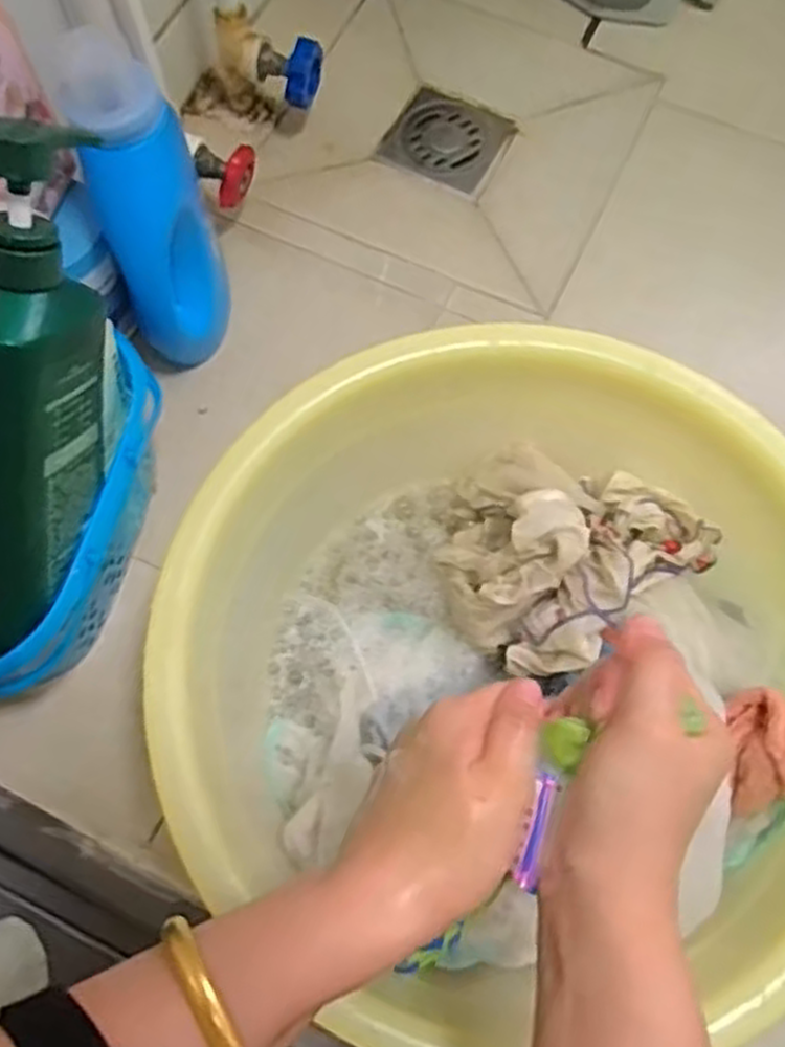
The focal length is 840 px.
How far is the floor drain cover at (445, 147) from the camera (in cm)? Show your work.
Edge pixels: (396, 118), (496, 159)
Real span ≈ 10.1 cm
Apparent span = √((496 − 396)² + (159 − 118)²) = 108 px
Distance from the camera = focal length × real span ÷ apparent span = 840 × 10.1 ÷ 108 = 78.6 cm
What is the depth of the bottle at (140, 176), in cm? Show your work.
Edge pixels: (86, 27), (204, 363)
Real span ≈ 24.7 cm
Apparent span = √((204 − 86)² + (363 − 27)²) = 356 px
Distance from the camera = focal length × real span ÷ apparent span = 840 × 24.7 ÷ 356 = 58.3 cm
